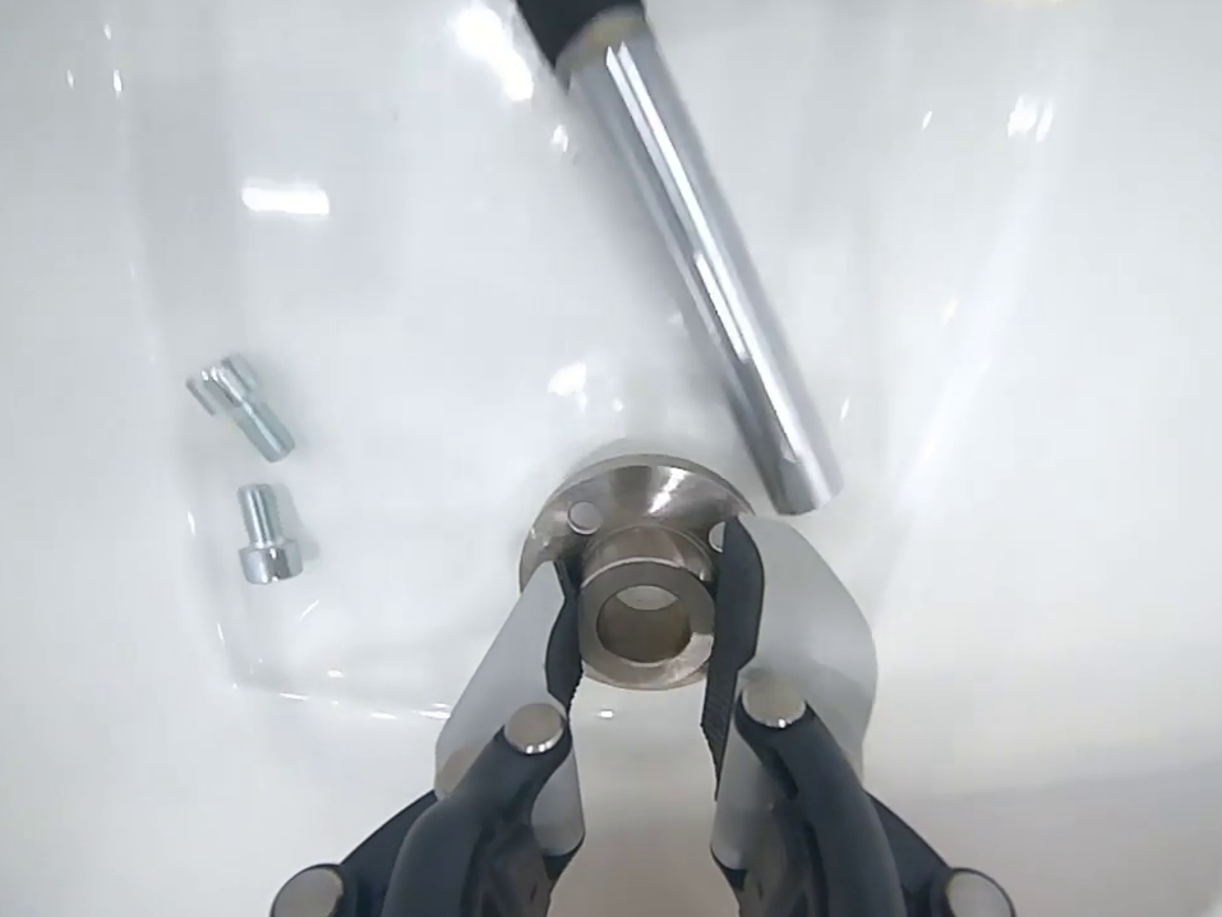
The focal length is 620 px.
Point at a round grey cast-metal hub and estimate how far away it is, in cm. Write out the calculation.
Position in the image: (640, 519)
Edge pixels: (596, 677), (656, 456)
Apparent span = √((656 − 596)² + (677 − 456)²) = 229 px
True span ≈ 4.8 cm
Depth = focal length × true span ÷ apparent span = 620 × 4.8 ÷ 229 = 13.0 cm
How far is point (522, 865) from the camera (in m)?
0.08
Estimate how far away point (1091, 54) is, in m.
0.11
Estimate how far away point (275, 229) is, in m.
0.12
